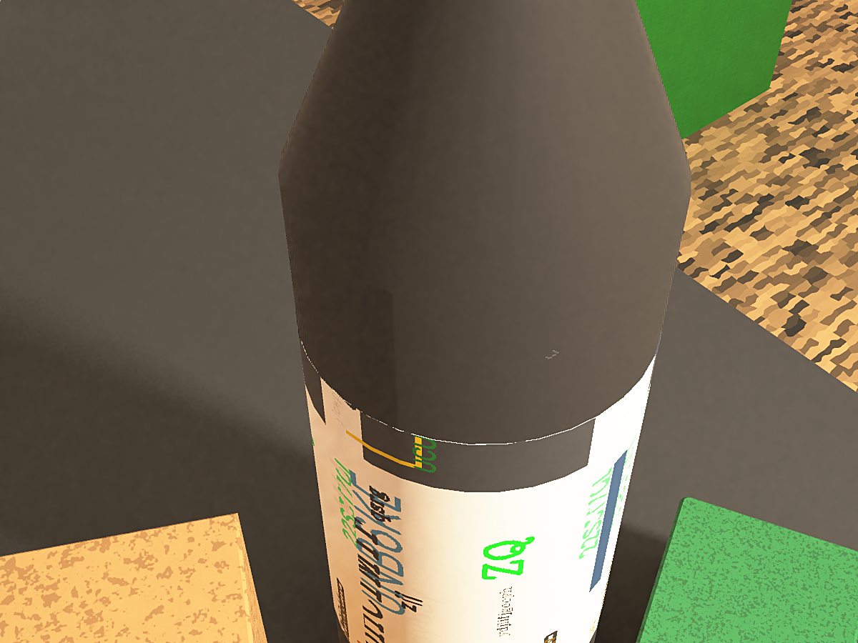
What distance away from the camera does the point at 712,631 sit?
0.30 meters

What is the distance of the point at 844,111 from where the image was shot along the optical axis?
5.797 ft

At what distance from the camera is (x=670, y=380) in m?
0.41

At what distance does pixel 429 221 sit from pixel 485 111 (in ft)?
0.07

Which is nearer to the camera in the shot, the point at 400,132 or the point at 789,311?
the point at 400,132

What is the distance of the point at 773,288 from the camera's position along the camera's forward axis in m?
1.48

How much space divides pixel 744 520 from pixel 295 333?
0.19 m

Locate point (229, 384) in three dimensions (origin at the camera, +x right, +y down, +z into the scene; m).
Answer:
(-0.075, 0.023, 0.411)

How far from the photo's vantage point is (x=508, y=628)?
9.99 inches

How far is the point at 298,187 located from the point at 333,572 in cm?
12.4

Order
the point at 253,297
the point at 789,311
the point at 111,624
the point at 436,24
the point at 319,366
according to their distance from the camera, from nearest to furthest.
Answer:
the point at 436,24
the point at 319,366
the point at 111,624
the point at 253,297
the point at 789,311

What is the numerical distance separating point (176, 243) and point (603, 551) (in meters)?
0.27

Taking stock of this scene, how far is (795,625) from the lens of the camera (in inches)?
11.95

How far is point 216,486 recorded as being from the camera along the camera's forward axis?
37.8cm

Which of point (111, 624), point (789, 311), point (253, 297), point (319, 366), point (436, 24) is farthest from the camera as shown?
point (789, 311)

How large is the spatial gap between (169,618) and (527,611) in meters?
0.08

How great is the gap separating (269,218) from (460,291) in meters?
0.31

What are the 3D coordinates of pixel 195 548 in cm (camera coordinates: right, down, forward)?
(-5.2, 5.1, 24.6)

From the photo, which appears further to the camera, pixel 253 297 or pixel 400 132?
pixel 253 297

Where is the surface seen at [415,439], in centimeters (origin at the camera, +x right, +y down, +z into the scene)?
(-0.3, 2.2, 20.5)

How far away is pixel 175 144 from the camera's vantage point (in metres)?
0.51

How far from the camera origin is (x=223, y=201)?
48.5cm
